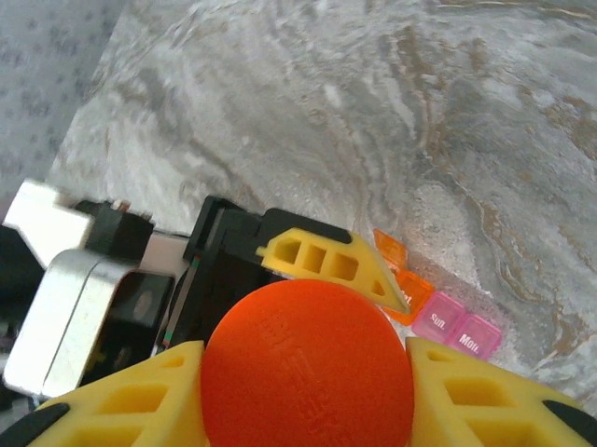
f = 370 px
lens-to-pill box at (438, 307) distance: 28.4 cm
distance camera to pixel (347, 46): 38.1 cm
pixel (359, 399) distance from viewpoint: 7.7 cm
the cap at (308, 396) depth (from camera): 7.8 cm
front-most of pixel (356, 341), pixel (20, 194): pixel (356, 341)
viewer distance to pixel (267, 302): 8.3 cm
